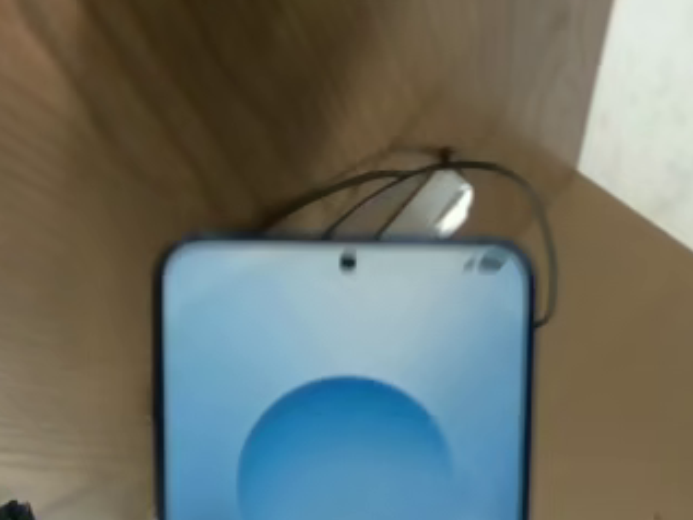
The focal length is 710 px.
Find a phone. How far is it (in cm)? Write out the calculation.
Pixel: (344, 348)
Opposite edges: (160, 476), (527, 476)
Span in pixels = 527 - 160 = 367 px
Physical span ≈ 7.3 cm
Depth = focal length × physical span / span in pixels = 710 × 7.3 / 367 = 14.1 cm
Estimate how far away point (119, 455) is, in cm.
46.0
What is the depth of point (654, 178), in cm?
85.8
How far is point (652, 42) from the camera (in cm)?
63.4
